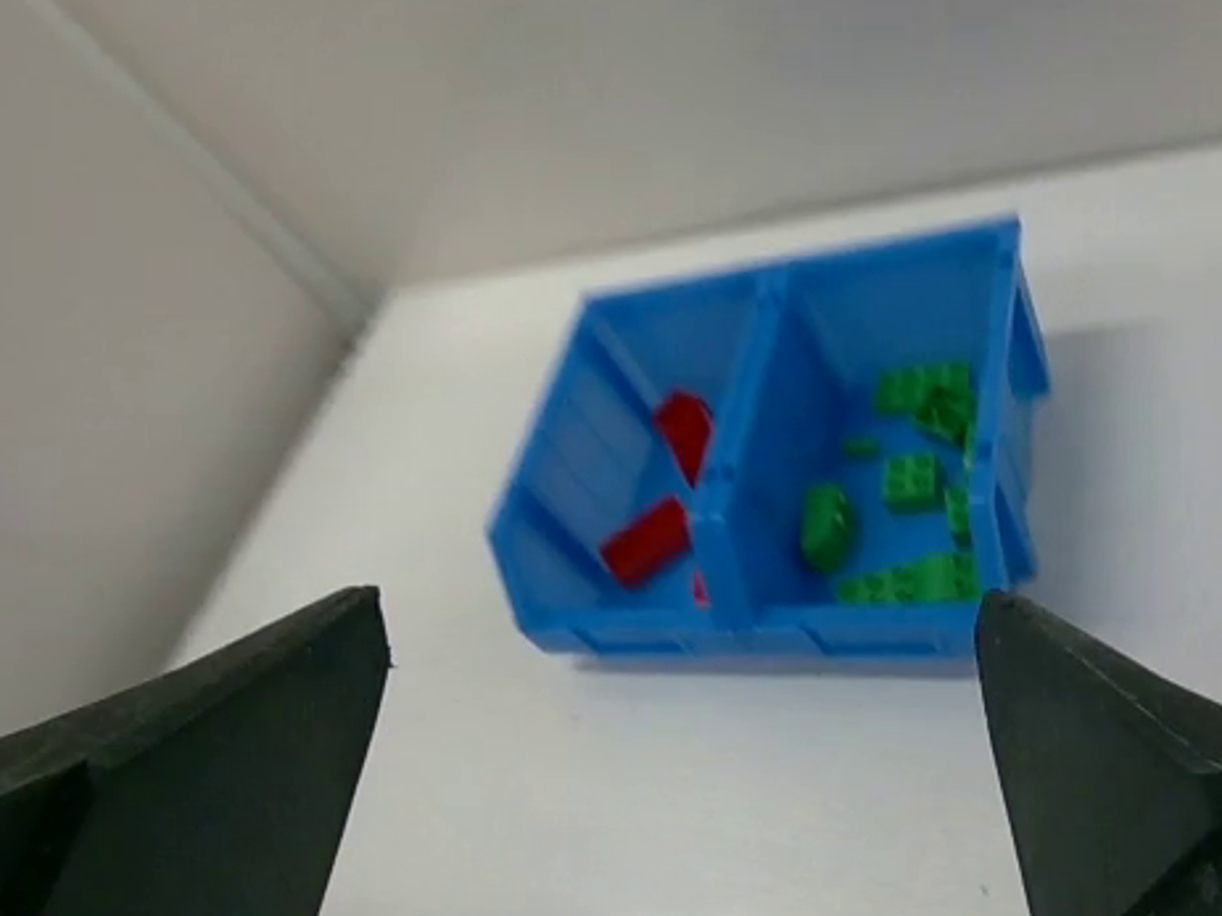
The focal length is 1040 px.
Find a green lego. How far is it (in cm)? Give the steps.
Position in the image: (827, 516)
Edges: (828, 484), (828, 574)
Apparent span = 574 - 484 = 90 px
Real span: about 5.4 cm
Depth = focal length * real span / apparent span = 1040 * 5.4 / 90 = 62.4 cm
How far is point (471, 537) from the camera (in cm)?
81.2
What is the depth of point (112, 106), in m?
0.918
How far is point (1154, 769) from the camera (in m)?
0.087
